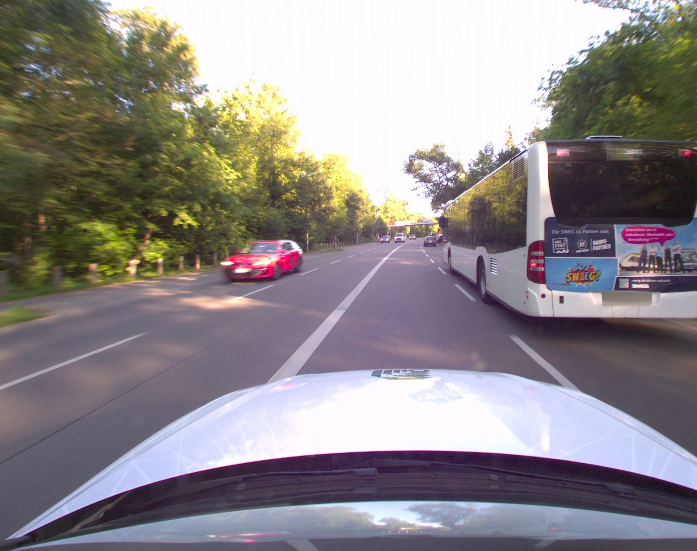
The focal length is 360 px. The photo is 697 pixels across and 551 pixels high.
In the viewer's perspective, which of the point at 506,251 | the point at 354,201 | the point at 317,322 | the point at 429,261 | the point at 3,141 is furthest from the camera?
the point at 354,201

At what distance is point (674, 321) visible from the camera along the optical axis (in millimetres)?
3841

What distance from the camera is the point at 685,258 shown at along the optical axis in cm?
371

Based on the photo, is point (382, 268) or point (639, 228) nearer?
point (639, 228)

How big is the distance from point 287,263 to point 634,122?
41.2ft

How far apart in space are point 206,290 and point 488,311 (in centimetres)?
859

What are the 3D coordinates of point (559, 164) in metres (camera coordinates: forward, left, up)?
(3.86, -2.55, 1.31)

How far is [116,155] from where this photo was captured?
16838mm

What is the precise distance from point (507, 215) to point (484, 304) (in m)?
2.46

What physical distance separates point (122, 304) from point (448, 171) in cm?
5056

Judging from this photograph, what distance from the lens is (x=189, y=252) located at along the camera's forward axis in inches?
844

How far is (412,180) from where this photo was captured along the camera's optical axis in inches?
2392

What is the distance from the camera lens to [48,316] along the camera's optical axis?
858 cm

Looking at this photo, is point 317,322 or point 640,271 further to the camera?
point 317,322

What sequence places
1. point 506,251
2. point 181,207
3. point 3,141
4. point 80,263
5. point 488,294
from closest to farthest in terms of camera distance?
point 506,251
point 488,294
point 3,141
point 80,263
point 181,207

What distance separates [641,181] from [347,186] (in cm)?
6705

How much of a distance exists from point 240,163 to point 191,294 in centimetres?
1885

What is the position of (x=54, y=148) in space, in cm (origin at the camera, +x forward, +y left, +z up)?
(1351, 1012, 445)

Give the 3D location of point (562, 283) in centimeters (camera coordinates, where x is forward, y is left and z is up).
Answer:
(399, -258, -10)

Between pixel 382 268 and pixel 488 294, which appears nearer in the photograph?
pixel 488 294

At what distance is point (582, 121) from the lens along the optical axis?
3.13 metres

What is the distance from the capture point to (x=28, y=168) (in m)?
8.38

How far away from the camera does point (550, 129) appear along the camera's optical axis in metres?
3.89
